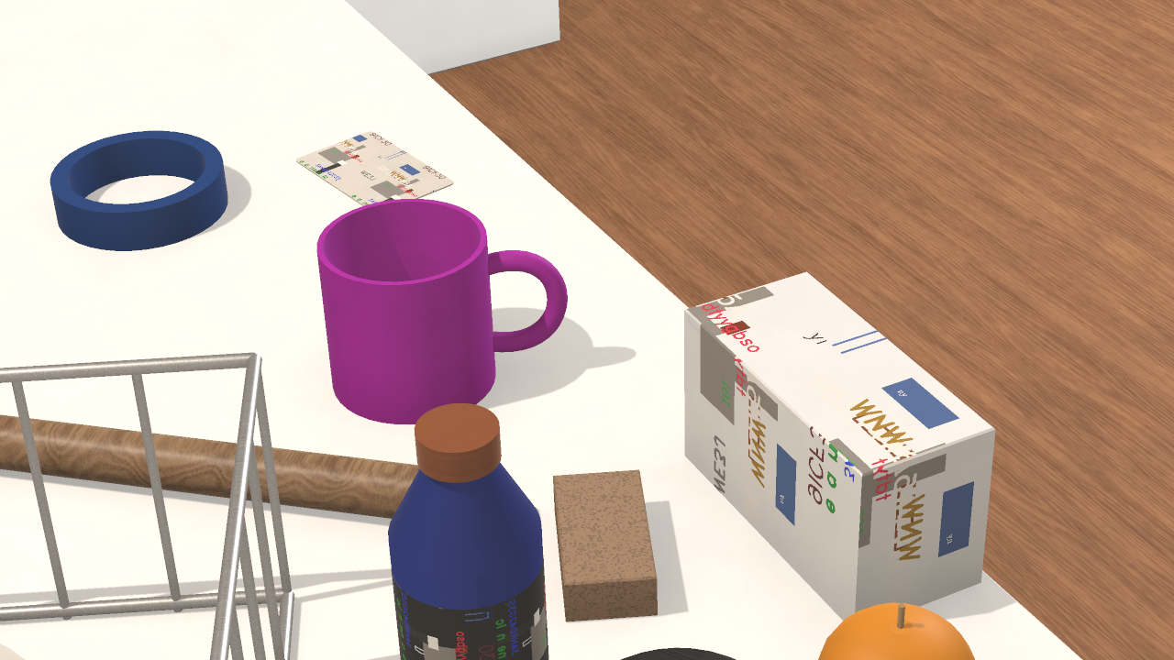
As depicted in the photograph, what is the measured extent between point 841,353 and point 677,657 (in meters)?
0.163

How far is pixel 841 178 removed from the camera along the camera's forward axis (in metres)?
2.583

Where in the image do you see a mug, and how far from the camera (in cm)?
[423, 321], 96.1 cm

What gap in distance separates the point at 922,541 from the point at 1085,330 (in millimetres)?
1490

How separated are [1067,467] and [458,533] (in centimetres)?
144.1

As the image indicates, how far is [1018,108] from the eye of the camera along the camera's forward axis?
272.5cm

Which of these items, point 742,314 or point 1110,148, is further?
point 1110,148

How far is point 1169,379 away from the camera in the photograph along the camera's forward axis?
2.195 meters

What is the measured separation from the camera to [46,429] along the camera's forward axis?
95.2 centimetres

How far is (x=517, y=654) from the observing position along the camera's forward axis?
2.500 ft

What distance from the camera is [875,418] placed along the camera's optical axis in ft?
2.770

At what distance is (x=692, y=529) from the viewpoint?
0.917 meters

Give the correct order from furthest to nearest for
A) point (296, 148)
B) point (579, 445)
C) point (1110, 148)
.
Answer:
1. point (1110, 148)
2. point (296, 148)
3. point (579, 445)

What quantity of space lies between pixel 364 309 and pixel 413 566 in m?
0.242

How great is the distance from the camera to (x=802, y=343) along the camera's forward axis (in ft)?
2.927

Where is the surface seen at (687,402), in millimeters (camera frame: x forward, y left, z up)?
(943, -45, -33)

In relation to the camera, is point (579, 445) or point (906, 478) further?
point (579, 445)

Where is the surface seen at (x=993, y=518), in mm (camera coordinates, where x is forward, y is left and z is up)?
(2009, -391, -181)
